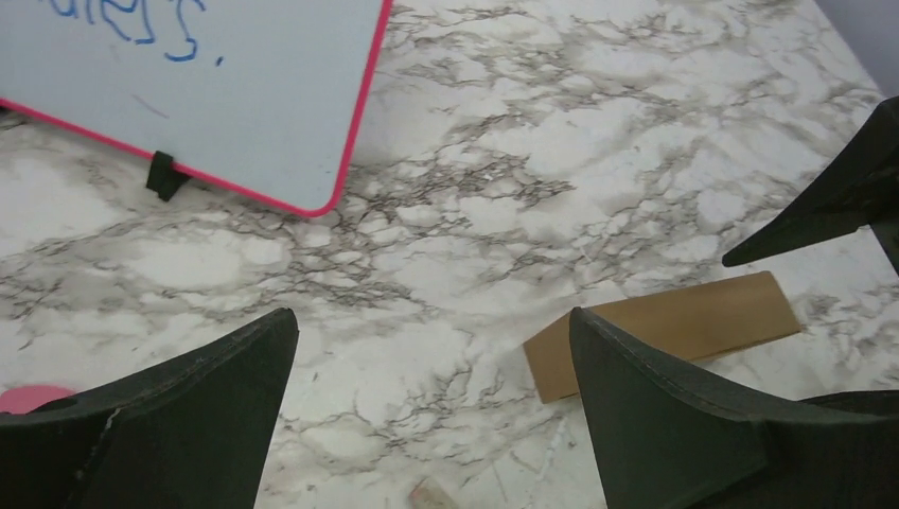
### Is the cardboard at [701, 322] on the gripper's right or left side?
Right.

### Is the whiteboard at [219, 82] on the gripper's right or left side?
Left.

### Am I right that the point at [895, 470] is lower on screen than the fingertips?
Yes.

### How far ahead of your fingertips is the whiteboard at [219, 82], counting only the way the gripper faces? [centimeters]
Approximately 22.8 centimeters.

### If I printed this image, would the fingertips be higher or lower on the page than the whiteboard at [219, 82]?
Lower.

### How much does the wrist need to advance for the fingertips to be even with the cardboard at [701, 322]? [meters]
Approximately 0.090 meters.

